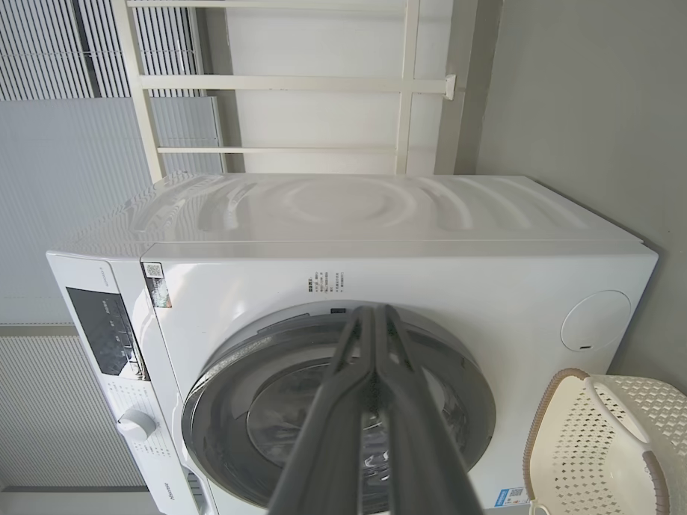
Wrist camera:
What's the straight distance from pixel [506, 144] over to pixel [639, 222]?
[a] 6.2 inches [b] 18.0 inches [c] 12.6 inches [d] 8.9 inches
b
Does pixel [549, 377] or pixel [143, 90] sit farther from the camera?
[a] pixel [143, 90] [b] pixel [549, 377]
a
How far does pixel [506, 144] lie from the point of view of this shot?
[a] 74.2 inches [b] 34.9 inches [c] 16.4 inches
b
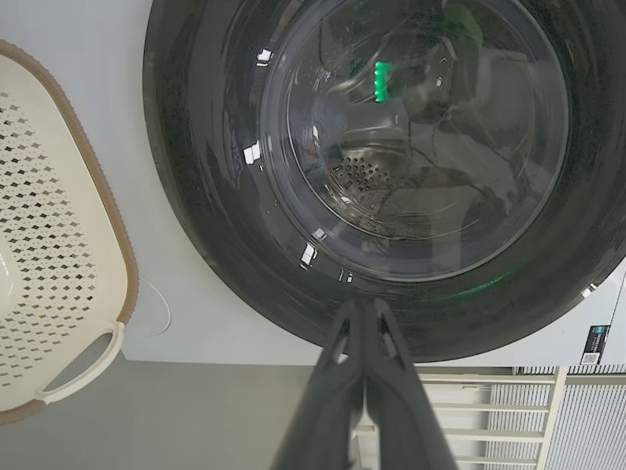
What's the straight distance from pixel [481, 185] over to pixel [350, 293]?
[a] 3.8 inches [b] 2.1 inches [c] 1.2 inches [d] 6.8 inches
d
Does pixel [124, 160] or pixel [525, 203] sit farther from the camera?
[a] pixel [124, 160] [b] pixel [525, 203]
a
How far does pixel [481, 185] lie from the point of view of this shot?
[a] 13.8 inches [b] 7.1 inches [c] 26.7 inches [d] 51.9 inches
a
